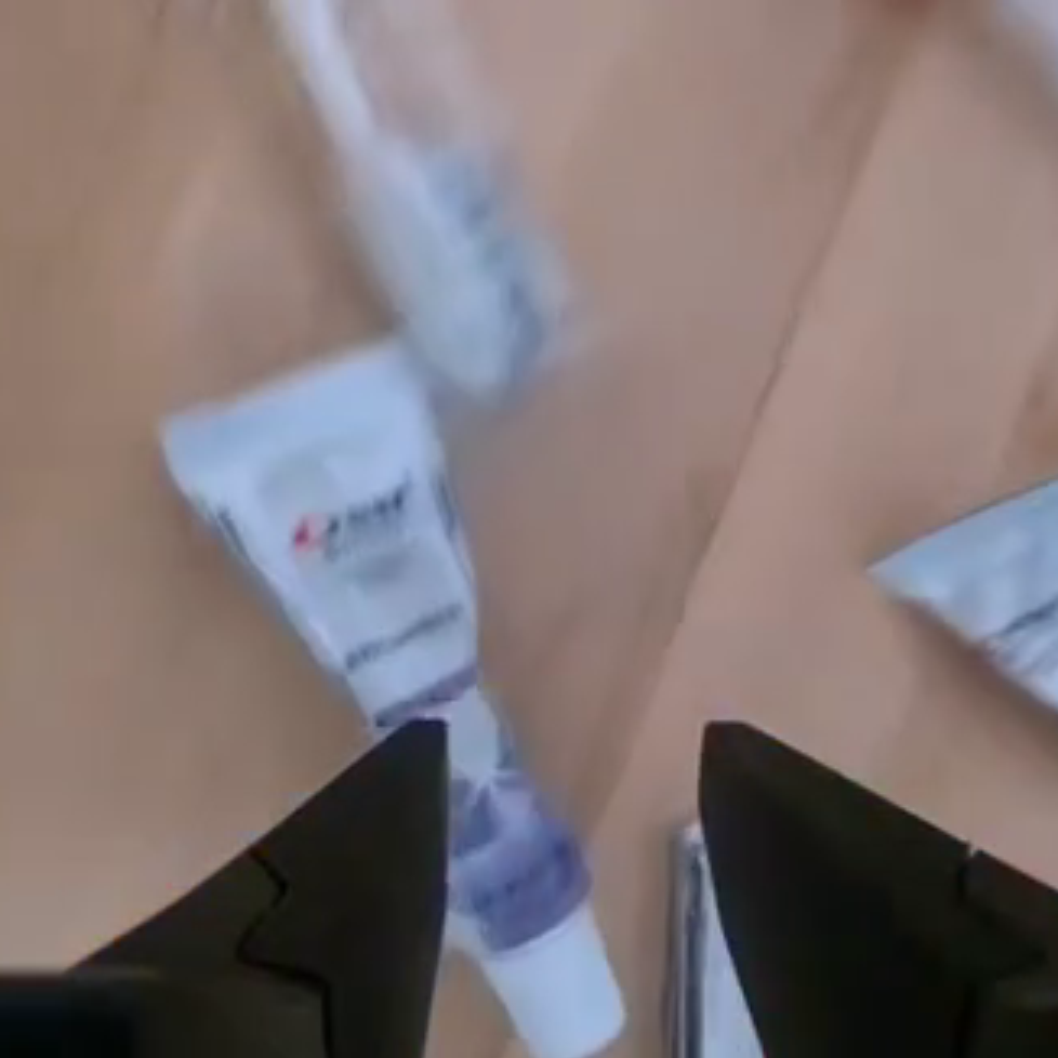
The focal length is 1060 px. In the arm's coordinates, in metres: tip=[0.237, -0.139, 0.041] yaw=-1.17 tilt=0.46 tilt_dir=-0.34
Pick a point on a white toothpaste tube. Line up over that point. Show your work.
White toothpaste tube: pixel (1036, 572)
Going straight down, the gripper lands at: (489, 736)
Gap right in the image ≈ 0.090 m
Gap up in the image ≈ 0.022 m
Image right, in the arm's axes = (cos(yaw), sin(yaw)) = (cos(-1.17), sin(-1.17)) = (0.390, -0.921)
Image up, in the arm's axes = (-sin(yaw), cos(yaw)) = (0.921, 0.390)
Move = gap right · image right + gap up · image up = 0.090 · (0.390, -0.921) + 0.022 · (0.921, 0.390) = (0.055, -0.074) m
Goal = tip + move = (0.237, -0.139) + (0.055, -0.074) = (0.292, -0.213) m
Length of the move = √(0.055² + (-0.074)²) = 0.092 m
Lined up to begin with (within 0.02 m)? 0.092 ≥ 0.02, so no
